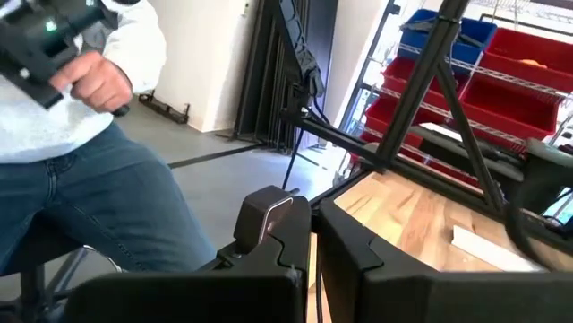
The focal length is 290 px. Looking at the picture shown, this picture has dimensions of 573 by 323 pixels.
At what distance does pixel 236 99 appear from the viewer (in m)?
2.805

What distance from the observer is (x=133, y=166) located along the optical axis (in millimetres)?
569

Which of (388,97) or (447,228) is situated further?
(388,97)

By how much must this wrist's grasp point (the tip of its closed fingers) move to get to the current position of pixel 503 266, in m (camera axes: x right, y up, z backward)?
(0.272, -0.117, -0.265)

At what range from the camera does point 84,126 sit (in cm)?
52.4

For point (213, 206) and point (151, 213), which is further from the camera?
point (213, 206)

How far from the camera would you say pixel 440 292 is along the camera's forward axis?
0.114 ft

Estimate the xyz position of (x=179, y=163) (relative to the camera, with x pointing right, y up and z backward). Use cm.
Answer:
(-74.2, -1.0, -201.6)

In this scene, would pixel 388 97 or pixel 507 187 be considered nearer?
pixel 507 187

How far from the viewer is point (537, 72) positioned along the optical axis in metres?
1.738

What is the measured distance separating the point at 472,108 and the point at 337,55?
1589 mm

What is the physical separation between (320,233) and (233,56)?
8.782 ft

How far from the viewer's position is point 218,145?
2.492 m

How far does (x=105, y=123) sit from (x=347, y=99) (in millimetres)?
2852

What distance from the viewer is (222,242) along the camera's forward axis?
142.8 centimetres

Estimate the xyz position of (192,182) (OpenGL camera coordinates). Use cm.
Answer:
(-59.4, -12.9, -184.8)

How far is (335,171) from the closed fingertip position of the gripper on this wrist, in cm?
265.4

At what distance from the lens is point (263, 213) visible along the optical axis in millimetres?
236

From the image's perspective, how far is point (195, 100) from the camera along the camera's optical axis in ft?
8.719

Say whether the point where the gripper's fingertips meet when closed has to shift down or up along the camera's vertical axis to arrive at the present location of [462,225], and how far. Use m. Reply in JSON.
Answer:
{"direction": "down", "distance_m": 0.083}

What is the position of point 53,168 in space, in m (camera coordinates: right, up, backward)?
(-0.394, -0.010, -0.486)

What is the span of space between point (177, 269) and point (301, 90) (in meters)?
0.449

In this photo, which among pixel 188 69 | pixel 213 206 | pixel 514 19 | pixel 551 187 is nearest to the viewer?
pixel 551 187

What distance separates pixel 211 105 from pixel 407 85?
2284mm

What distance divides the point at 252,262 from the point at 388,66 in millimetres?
2321

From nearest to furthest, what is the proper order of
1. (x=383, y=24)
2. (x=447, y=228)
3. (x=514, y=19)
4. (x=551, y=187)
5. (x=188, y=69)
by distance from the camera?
1. (x=447, y=228)
2. (x=551, y=187)
3. (x=514, y=19)
4. (x=188, y=69)
5. (x=383, y=24)

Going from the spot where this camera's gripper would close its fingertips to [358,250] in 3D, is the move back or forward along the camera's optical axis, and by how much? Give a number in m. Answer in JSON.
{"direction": "back", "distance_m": 0.043}
